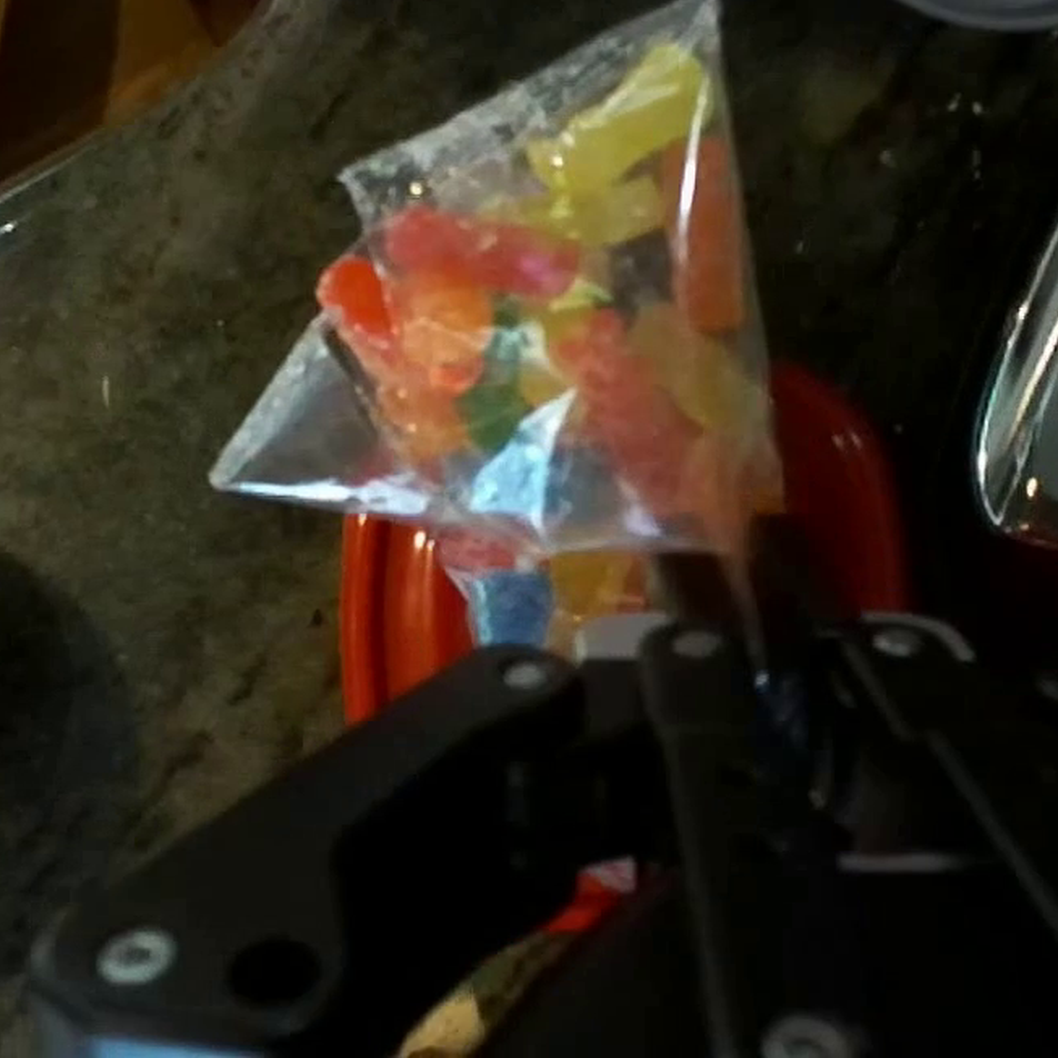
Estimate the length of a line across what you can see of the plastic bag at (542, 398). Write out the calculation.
Actual size ≈ 7.5 cm
Opposite edges: (413, 138), (637, 588)
Size in pixels = sqrt((637 - 413)^2 + (588 - 138)^2) = 503 px
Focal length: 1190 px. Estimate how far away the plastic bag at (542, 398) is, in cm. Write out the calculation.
Depth = focal length * actual size / size in pixels = 1190 * 7.5 / 503 = 17.7 cm
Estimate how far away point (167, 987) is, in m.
0.08
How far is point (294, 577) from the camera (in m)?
0.32
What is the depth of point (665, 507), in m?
0.16
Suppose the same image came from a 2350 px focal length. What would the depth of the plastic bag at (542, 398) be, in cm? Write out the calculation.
Depth = focal length * actual size / size in pixels = 2350 * 7.5 / 503 = 35.0 cm
